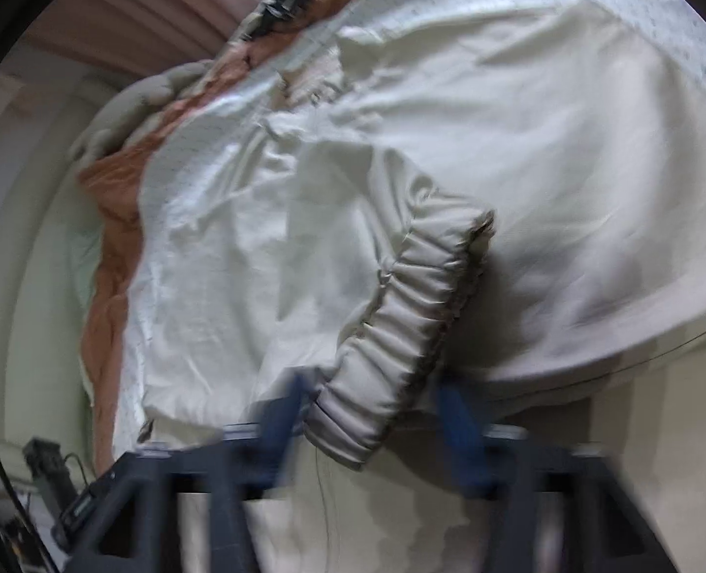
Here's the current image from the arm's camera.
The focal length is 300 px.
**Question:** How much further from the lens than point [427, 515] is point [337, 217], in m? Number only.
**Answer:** 0.091

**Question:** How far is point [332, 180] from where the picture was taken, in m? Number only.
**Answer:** 0.212

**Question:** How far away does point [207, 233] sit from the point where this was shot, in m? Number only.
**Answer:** 0.322

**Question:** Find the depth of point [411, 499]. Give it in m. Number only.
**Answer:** 0.116

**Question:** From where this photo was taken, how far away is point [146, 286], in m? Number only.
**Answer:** 0.472

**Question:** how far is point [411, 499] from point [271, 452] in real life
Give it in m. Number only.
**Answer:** 0.087

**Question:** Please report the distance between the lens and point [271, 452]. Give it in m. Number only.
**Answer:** 0.072

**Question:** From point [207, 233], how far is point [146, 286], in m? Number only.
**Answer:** 0.270

